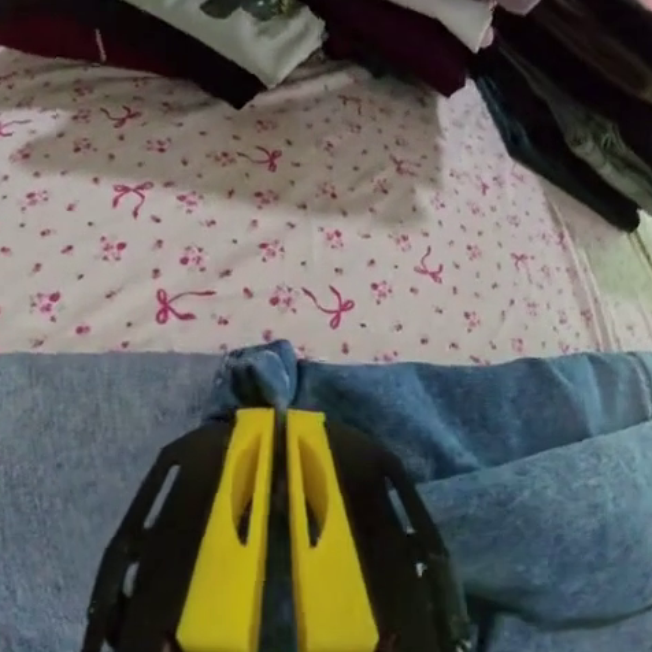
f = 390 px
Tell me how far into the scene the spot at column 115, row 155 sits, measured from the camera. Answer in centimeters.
Approx. 24.2cm.
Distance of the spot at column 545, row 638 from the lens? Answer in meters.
Approx. 0.169m.
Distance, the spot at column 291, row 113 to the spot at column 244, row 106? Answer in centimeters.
Approx. 4.1cm.
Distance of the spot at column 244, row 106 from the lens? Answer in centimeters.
Approx. 30.4cm.
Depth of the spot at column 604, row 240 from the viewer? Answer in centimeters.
Approx. 47.2cm.
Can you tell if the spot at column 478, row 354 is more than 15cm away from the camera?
Yep.
